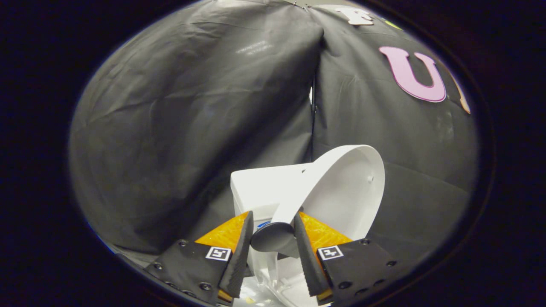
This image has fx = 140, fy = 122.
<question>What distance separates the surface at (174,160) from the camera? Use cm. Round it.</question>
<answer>30 cm</answer>
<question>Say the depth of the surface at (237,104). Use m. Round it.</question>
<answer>0.36 m</answer>
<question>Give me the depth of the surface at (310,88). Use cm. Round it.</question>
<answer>52 cm</answer>
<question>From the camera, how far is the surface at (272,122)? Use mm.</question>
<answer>449 mm</answer>
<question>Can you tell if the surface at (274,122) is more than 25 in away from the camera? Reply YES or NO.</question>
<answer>NO</answer>
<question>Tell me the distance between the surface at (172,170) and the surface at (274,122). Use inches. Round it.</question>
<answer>14 in</answer>
